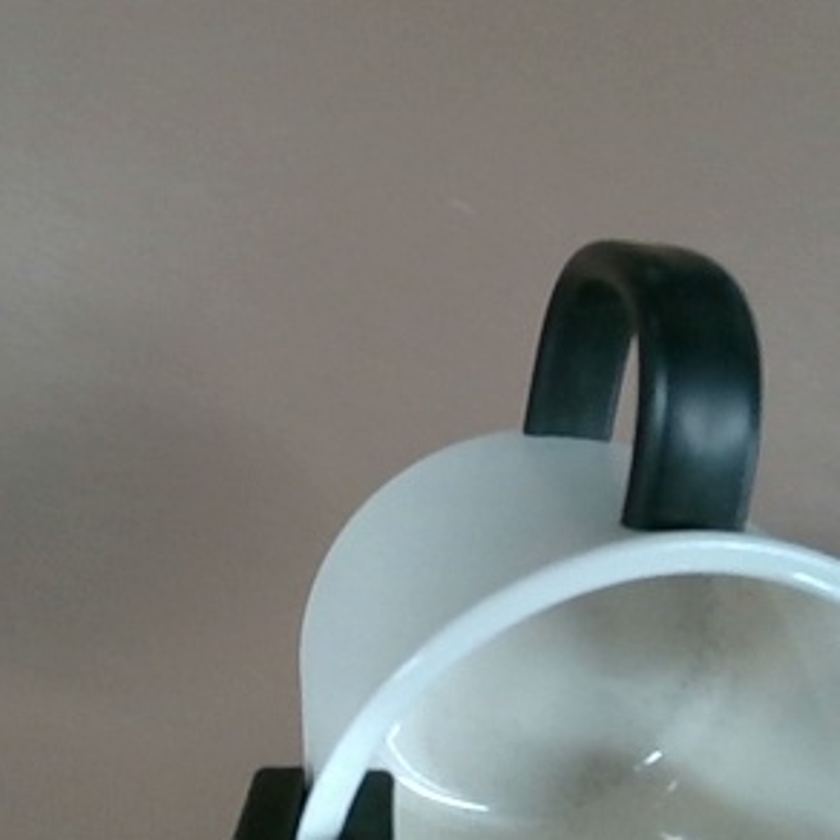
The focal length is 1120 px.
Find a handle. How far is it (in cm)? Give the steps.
Pixel: (657, 294)
Opposite edges: (633, 528), (657, 247)
Size in the image = √((657 − 633)² + (528 − 247)²) = 282 px
Actual size ≈ 3.7 cm
Depth = focal length × actual size / size in the image = 1120 × 3.7 / 282 = 14.7 cm
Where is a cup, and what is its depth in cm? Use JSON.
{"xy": [657, 720], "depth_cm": 21.5}
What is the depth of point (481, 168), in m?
0.427
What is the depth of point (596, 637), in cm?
20.8
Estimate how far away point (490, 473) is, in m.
0.175
